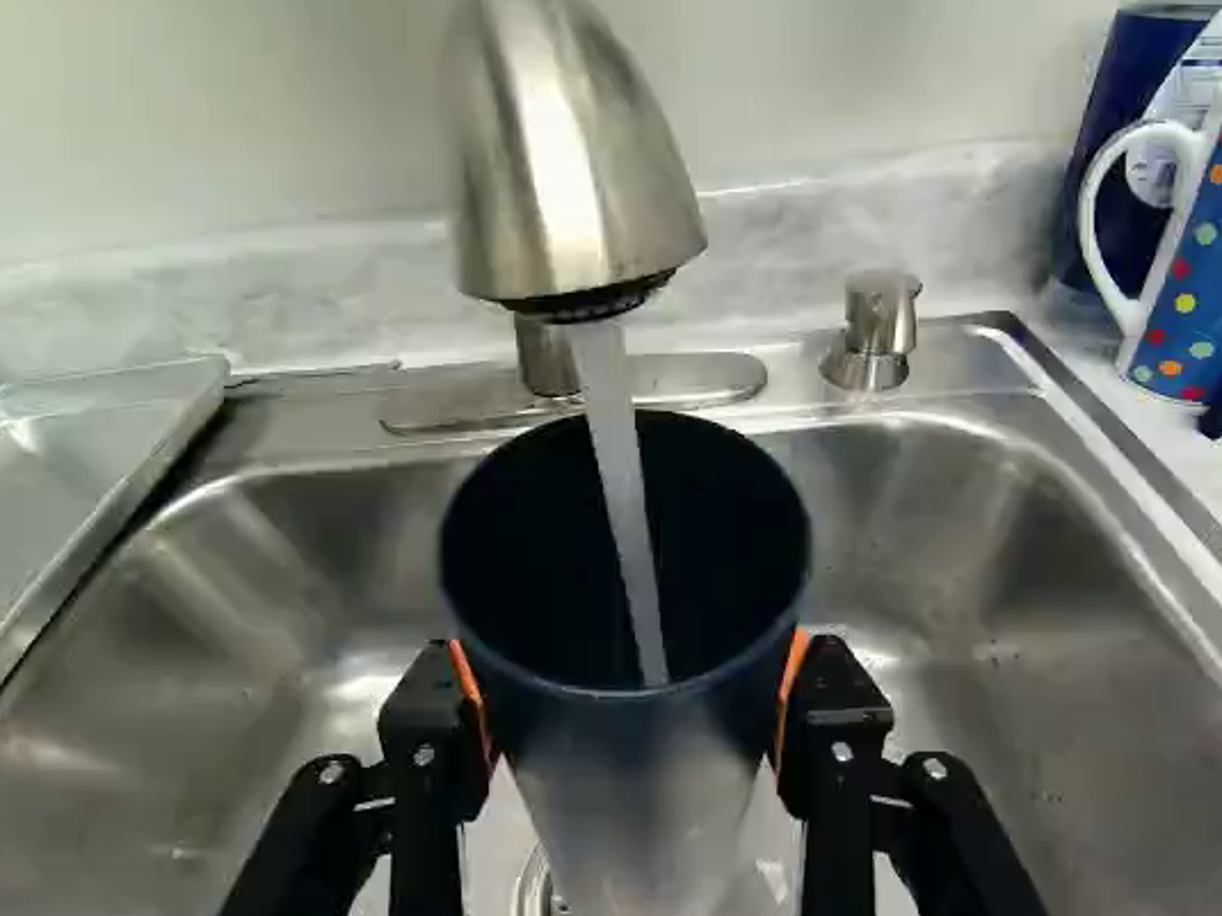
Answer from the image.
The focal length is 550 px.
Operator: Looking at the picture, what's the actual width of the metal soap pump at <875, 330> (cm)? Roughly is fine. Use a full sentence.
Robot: The real width of the metal soap pump at <875, 330> is roughly 4 cm.
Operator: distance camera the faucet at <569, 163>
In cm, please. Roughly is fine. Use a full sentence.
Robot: The distance from the camera to the faucet at <569, 163> is 9 cm.
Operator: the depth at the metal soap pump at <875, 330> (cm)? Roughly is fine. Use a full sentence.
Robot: The range from the camera to the metal soap pump at <875, 330> is 33 cm.
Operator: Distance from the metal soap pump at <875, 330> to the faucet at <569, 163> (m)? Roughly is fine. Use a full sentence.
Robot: The vector from the faucet at <569, 163> to the metal soap pump at <875, 330> has a length of 0.29 m.
